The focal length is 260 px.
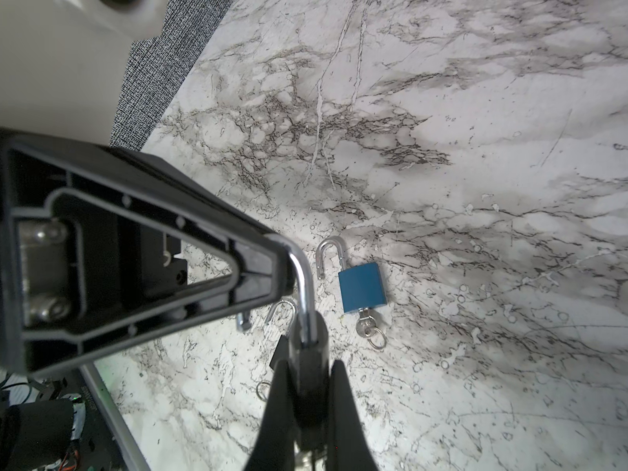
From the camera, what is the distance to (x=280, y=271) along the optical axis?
7.6 cm

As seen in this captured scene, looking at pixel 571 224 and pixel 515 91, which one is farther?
pixel 515 91

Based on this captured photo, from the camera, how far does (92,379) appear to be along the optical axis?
0.35 meters

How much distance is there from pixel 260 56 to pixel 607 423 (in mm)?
552

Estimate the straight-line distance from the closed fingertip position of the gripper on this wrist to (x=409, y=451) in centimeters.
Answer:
14.9

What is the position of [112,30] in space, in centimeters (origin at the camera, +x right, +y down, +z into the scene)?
(-6.9, -6.6, 8.9)

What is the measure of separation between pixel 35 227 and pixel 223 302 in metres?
0.06

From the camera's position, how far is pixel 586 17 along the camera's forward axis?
0.744ft

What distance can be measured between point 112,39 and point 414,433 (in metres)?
0.26

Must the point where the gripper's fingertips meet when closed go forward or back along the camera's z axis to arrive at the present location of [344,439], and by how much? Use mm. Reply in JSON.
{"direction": "back", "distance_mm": 34}

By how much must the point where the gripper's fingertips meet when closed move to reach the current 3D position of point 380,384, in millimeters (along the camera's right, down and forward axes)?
(52, 63, 114)

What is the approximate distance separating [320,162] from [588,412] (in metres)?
0.28

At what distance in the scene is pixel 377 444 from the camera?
19.9cm

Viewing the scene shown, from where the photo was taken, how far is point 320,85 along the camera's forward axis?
0.35 metres

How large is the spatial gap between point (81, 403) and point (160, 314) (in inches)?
15.39

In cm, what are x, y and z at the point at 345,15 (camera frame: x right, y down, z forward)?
(4.8, -30.6, 37.8)

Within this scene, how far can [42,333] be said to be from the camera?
0.251ft

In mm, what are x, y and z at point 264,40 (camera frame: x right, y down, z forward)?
(-86, -324, 455)

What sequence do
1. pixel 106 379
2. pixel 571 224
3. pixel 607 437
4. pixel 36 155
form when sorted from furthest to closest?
1. pixel 106 379
2. pixel 571 224
3. pixel 607 437
4. pixel 36 155

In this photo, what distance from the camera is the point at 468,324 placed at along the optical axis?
19.6 centimetres

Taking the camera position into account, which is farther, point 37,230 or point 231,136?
point 231,136

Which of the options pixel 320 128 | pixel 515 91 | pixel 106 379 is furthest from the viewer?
pixel 106 379

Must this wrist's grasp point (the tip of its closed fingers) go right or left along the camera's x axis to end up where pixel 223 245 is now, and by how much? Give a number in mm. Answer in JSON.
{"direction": "left", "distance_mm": 26}

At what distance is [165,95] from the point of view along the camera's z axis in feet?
1.94

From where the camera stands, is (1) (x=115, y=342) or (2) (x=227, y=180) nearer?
(1) (x=115, y=342)

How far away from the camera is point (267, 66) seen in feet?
1.39

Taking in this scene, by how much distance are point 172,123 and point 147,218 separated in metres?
0.52
